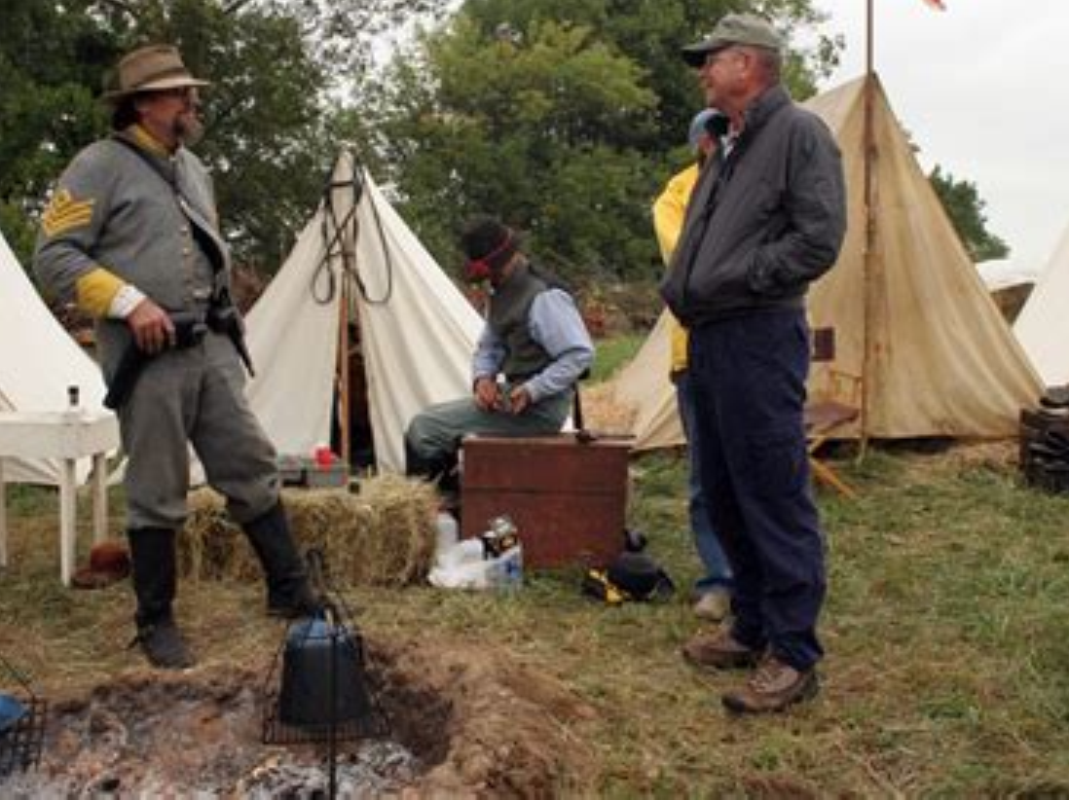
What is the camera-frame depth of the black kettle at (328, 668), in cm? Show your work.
Edges: (321, 618), (321, 734)
Actual size across the view ≈ 25.4 cm
Apparent size = 734 - 618 = 116 px
Focal length ≈ 1290 px
Depth = focal length × actual size / apparent size = 1290 × 25.4 / 116 = 282.5 cm
